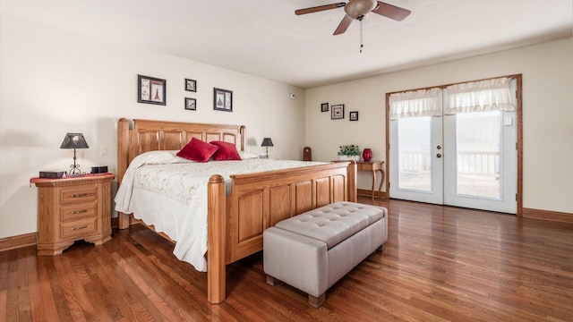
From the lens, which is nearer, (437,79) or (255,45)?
(255,45)

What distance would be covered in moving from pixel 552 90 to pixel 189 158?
16.4ft

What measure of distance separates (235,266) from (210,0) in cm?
249

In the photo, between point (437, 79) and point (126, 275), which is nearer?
point (126, 275)

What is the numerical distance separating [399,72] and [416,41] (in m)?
1.51

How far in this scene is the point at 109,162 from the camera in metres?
3.42

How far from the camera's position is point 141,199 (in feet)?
9.47

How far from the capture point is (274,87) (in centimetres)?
564

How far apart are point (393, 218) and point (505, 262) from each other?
4.94 ft

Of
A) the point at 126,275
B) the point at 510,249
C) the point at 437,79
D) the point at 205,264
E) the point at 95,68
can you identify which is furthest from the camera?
the point at 437,79

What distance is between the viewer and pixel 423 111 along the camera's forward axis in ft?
15.3

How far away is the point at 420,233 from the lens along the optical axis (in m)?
3.13

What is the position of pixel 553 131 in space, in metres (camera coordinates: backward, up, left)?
(-3.60, 0.40, -3.68)

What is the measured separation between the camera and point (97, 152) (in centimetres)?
331

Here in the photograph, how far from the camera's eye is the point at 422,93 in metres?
4.68

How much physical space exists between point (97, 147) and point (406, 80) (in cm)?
507

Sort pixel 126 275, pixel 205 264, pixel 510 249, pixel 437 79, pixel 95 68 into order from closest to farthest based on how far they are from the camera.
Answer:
1. pixel 205 264
2. pixel 126 275
3. pixel 510 249
4. pixel 95 68
5. pixel 437 79

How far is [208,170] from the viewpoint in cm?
255

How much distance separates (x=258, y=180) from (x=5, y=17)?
3.19 meters

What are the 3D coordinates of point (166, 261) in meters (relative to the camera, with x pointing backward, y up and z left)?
(-2.44, -0.94, 1.12)

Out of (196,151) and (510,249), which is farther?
(196,151)

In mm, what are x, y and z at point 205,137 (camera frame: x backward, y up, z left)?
(-4281, 388, 1325)

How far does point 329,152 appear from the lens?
20.0 ft
